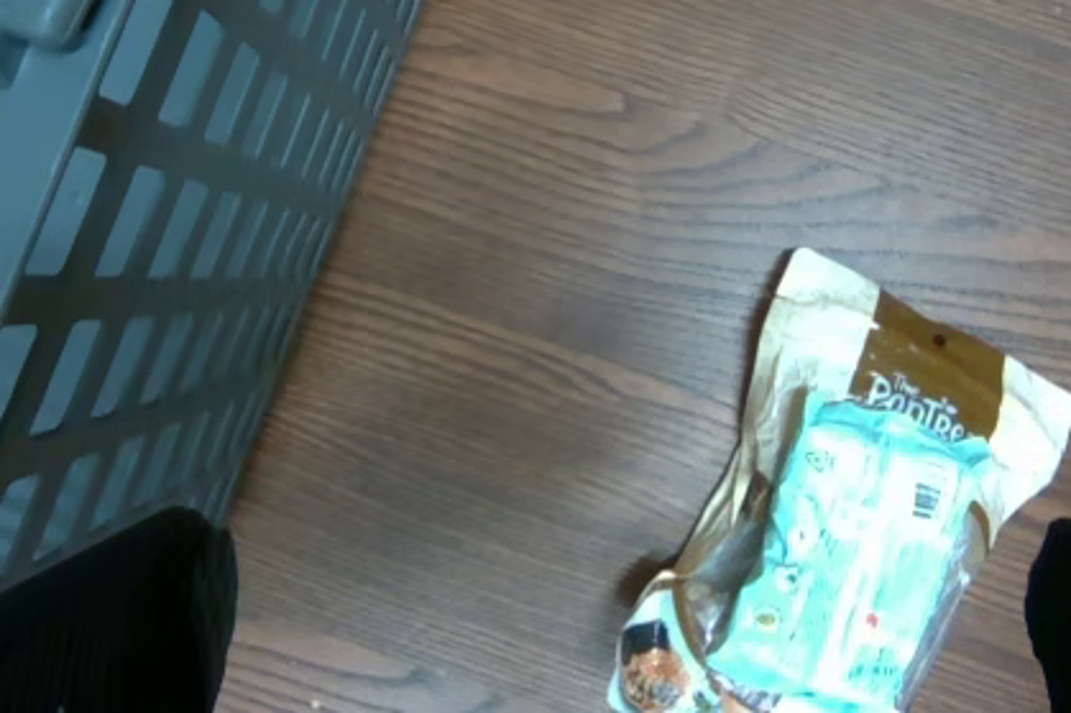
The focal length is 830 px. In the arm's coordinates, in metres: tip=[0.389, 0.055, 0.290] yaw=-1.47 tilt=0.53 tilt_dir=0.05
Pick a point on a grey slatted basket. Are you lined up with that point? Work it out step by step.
Grey slatted basket: at (14, 379)
Going straight down, the gripper lands at: (594, 382)
Gap right in the image ≈ -0.121 m
Gap up in the image ≈ 0.013 m
Image right, in the arm's axes = (cos(yaw), sin(yaw)) = (cos(-1.47), sin(-1.47)) = (0.101, -0.995)
Image up, in the arm's axes = (-sin(yaw), cos(yaw)) = (0.995, 0.101)
Move = gap right × image right + gap up × image up = -0.121 × (0.101, -0.995) + 0.013 × (0.995, 0.101) = (0.001, 0.122) m
New position = tip + move = (0.389, 0.055) + (0.001, 0.122) = (0.390, 0.177) m
Distance to move = √(0.001² + 0.122²) = 0.122 m
Lined up (within 0.02 m)? 0.122 ≥ 0.02, so no
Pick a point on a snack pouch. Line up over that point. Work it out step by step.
Snack pouch: at (906, 428)
Going straight down, the gripper lands at: (594, 382)
Gap right in the image ≈ 0.131 m
Gap up in the image ≈ -0.015 m
Image right, in the arm's axes = (cos(yaw), sin(yaw)) = (cos(-1.47), sin(-1.47)) = (0.101, -0.995)
Image up, in the arm's axes = (-sin(yaw), cos(yaw)) = (0.995, 0.101)
Move = gap right × image right + gap up × image up = 0.131 × (0.101, -0.995) + (-0.015) × (0.995, 0.101) = (-0.002, -0.132) m
New position = tip + move = (0.389, 0.055) + (-0.002, -0.132) = (0.387, -0.077) m
Distance to move = √((-0.002)² + (-0.132)²) = 0.132 m
Lined up already (within 0.02 m)? 0.132 ≥ 0.02, so no
